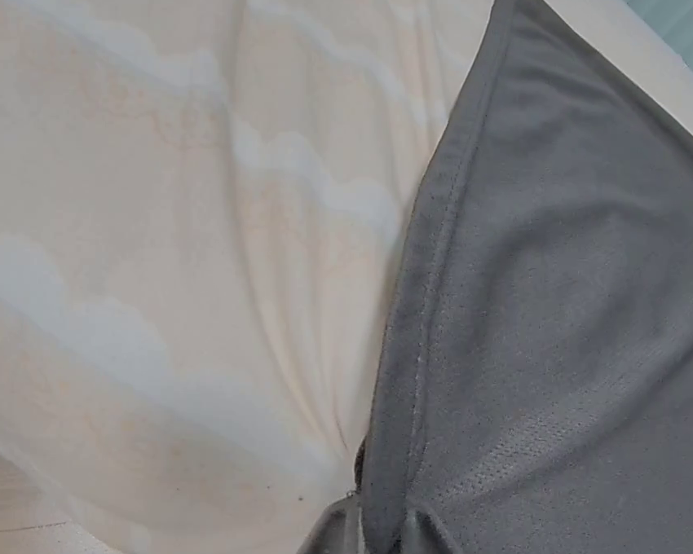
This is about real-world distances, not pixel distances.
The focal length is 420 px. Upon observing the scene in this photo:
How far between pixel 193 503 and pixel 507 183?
172 mm

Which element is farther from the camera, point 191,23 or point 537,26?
point 537,26

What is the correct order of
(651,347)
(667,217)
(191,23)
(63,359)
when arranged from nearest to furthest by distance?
1. (63,359)
2. (191,23)
3. (651,347)
4. (667,217)

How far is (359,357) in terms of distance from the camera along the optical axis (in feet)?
0.353

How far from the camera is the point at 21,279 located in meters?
0.086

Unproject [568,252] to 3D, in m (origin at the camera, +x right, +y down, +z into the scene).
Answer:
(0.101, -0.012, 0.178)

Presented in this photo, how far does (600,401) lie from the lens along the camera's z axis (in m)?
0.144

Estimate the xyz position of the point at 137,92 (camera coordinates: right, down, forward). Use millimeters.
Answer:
(-63, -55, 115)

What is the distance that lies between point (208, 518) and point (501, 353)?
0.103 metres

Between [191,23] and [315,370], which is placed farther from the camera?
[191,23]

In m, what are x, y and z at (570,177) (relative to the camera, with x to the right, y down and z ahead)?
(0.121, -0.056, 0.209)

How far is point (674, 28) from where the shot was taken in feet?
3.611

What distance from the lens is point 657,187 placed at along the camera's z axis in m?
0.256

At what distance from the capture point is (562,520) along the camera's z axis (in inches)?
4.71

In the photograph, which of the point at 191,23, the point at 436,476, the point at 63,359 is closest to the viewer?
the point at 63,359

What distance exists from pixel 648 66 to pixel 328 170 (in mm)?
646

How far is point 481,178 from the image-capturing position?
17.4cm

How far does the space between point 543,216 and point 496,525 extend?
0.134m

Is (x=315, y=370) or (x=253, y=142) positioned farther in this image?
(x=253, y=142)

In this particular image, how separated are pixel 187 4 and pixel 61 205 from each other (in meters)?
0.099

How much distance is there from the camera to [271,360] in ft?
0.324

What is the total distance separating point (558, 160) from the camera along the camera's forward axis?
0.212 meters

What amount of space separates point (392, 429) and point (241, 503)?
0.042 metres
